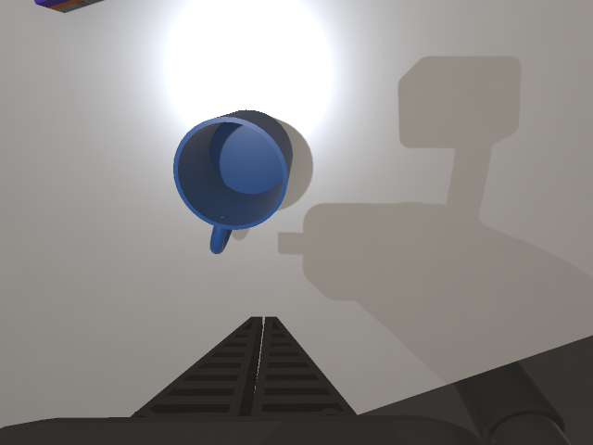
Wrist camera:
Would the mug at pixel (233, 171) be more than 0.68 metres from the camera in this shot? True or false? false
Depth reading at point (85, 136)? 0.281 metres
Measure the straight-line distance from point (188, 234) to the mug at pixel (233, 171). 0.078 metres
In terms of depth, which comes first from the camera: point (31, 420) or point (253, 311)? point (253, 311)
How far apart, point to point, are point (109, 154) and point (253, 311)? 0.201 metres
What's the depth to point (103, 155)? 0.287 metres
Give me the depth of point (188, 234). 0.313 metres
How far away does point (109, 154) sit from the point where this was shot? 0.286 metres
